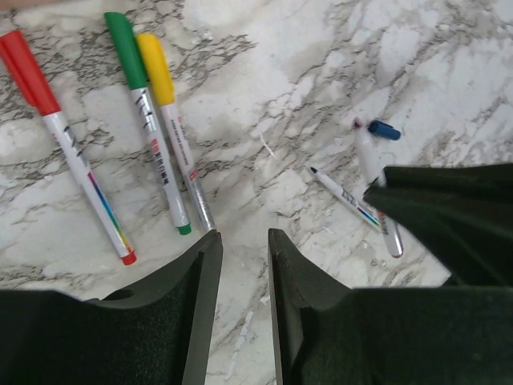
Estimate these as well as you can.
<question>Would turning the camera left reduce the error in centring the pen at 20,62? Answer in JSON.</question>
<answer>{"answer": "yes"}</answer>
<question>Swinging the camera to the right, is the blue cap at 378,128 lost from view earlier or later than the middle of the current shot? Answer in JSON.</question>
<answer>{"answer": "later"}</answer>
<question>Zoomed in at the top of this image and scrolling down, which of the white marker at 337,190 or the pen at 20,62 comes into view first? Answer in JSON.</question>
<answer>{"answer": "the pen"}</answer>
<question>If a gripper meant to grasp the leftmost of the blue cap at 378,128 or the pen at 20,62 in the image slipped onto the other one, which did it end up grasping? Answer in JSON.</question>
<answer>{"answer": "the blue cap"}</answer>
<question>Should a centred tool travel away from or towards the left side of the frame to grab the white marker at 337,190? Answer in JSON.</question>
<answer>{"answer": "away from"}</answer>
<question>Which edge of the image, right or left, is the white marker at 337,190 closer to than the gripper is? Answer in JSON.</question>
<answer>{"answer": "right"}</answer>
